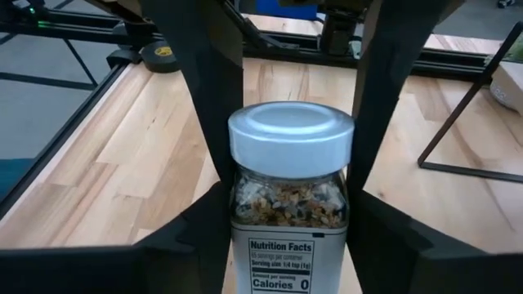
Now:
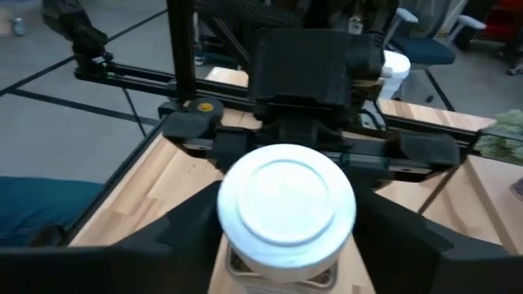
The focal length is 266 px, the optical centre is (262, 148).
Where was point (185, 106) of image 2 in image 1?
[139, 53]
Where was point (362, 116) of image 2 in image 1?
[353, 45]
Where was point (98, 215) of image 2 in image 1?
[32, 190]
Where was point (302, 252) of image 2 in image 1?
moved
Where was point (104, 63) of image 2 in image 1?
[31, 8]
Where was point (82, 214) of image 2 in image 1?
[10, 192]
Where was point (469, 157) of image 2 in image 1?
[501, 65]
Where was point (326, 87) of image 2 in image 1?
moved
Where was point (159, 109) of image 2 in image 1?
[108, 58]
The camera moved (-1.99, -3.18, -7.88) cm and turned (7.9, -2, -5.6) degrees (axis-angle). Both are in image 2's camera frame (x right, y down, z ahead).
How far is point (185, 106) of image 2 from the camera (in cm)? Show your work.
Same point in image 1: (139, 53)
Lens distortion: small
Without the rotation = (139, 53) rotated by (-7.9, 2, 5.6) degrees = (162, 83)
Shift in x = 162 - 185 = -23 px
Pixels from centre = 162 - 262 = -100 px
Depth = (focal length * move right - pixels from centre * move ahead) / shift = (266 * (-1.99) - (-100) * (-7.88)) / (-23) = (-529.34 - 788) / (-23) = -1317.34 / (-23) = 57.3 cm
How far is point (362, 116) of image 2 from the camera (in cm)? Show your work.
Same point in image 1: (353, 45)
Lens distortion: small
Without the rotation = (353, 45) rotated by (-7.9, 2, 5.6) degrees = (367, 94)
Shift in y = 94 - 116 = -22 px
Pixels from centre = 94 - 148 = -54 px
Depth = (focal length * move down - pixels from centre * move ahead) / shift = (266 * (-3.18) - (-54) * (-7.88)) / (-22) = (-845.88 - 425.52) / (-22) = -1271.4 / (-22) = 57.8 cm
